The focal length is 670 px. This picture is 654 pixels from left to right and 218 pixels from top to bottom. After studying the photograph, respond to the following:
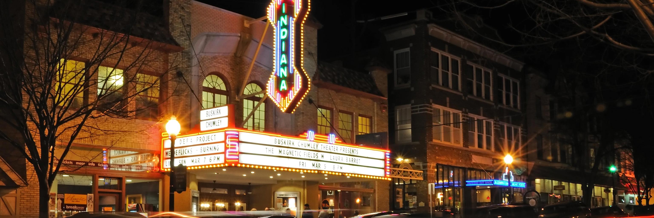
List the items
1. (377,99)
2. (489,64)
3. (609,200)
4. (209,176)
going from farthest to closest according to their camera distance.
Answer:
(609,200)
(489,64)
(377,99)
(209,176)

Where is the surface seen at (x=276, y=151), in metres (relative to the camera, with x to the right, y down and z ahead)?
(-1.75, 1.48, 23.44)

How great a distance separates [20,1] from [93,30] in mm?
2245

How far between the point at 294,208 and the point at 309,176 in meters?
1.99

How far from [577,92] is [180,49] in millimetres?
33458

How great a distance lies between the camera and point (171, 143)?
62.1ft

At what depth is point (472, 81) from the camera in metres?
39.6

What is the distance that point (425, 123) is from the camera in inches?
1388

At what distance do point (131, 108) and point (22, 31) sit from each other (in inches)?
179

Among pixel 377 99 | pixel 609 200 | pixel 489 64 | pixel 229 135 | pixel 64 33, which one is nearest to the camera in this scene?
pixel 64 33

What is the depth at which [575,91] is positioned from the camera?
47906 mm

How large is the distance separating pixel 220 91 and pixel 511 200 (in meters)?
23.1

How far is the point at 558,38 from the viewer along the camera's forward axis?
15430 mm

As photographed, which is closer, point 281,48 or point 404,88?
point 281,48

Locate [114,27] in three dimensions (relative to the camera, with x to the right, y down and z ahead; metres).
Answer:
(-6.24, -2.41, 19.70)

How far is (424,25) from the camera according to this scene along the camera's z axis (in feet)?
117

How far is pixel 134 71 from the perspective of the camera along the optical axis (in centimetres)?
2261

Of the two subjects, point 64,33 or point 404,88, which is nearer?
point 64,33

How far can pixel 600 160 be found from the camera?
45.3 meters

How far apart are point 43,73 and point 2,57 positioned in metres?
1.17

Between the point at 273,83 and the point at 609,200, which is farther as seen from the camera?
the point at 609,200

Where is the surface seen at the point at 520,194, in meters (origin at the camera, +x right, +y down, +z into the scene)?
(12.08, 5.33, 41.81)

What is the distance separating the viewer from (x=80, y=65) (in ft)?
70.1
